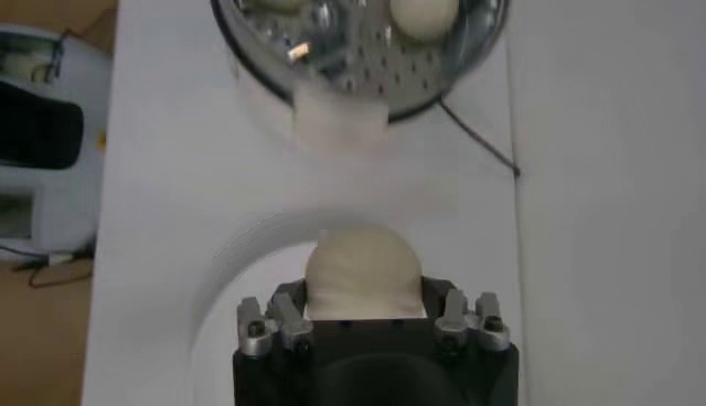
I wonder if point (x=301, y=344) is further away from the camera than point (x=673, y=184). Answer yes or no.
no

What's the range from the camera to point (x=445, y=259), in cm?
54.7

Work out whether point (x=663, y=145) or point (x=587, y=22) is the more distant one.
point (x=587, y=22)

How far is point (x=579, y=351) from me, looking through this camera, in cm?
47.0

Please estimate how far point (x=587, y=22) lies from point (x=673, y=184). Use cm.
26.4

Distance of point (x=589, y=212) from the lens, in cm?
47.5

